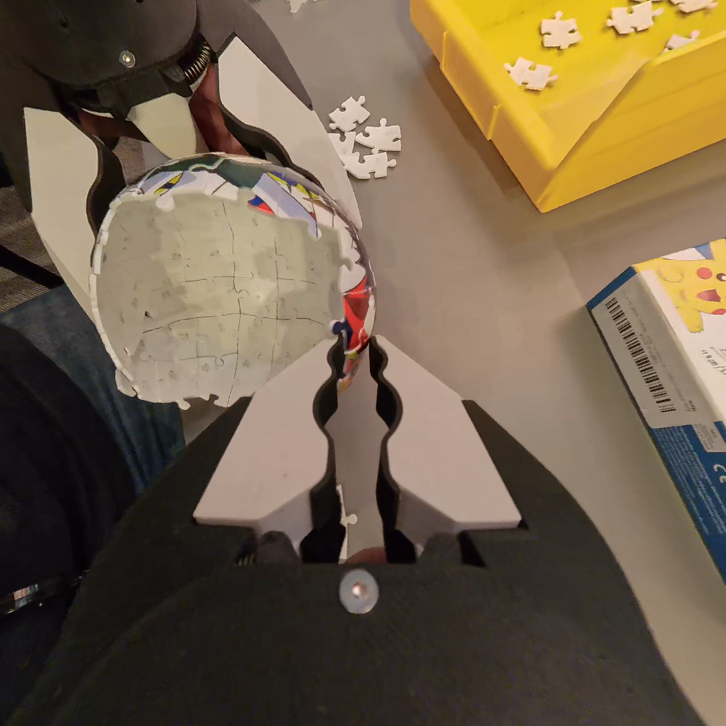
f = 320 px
Is the grey table seen at [473, 254] further away from the camera than the point at [41, 153]? True or false?
True
Is the point at [160, 573] further away from the camera than the point at [671, 496]? True or false?
False
Is the point at [73, 69] further away from the camera than the point at [57, 424]? True or false?
False
